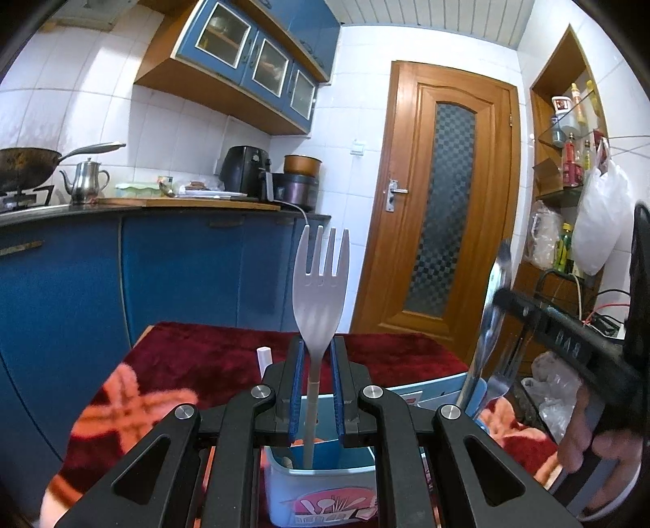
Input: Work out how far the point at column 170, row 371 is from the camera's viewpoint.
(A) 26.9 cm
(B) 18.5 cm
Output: A
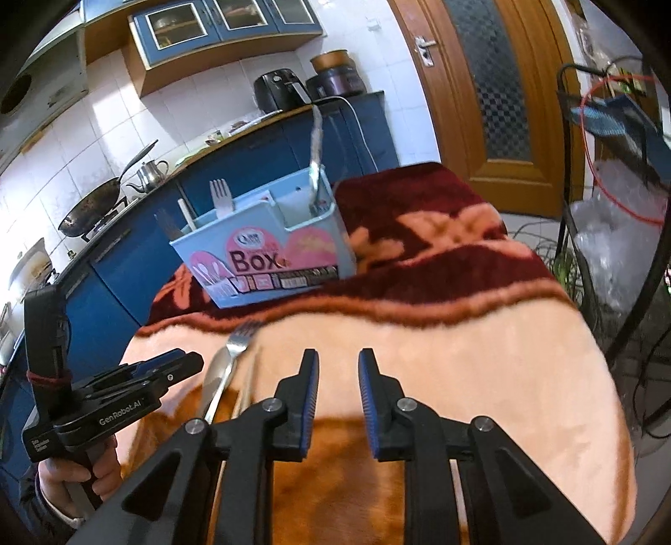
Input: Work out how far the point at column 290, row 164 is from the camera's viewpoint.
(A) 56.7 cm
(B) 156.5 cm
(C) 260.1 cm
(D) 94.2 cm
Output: D
